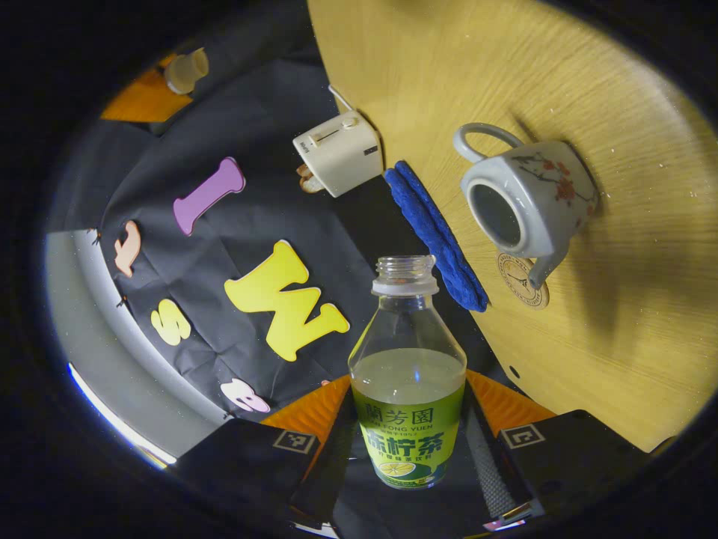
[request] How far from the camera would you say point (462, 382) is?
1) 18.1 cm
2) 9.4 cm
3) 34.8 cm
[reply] 2)
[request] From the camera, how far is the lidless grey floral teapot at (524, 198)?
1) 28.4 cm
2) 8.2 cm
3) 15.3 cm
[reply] 2)
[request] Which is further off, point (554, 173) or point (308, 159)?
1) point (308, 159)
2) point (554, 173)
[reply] 1)
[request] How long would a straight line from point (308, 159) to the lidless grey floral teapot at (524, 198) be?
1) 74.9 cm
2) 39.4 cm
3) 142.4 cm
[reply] 2)
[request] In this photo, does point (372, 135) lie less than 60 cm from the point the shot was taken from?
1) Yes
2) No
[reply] 1)
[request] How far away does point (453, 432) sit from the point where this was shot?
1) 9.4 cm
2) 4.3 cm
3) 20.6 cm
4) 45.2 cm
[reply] 1)
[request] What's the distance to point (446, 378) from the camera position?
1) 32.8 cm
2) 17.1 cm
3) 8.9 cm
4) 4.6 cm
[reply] 3)
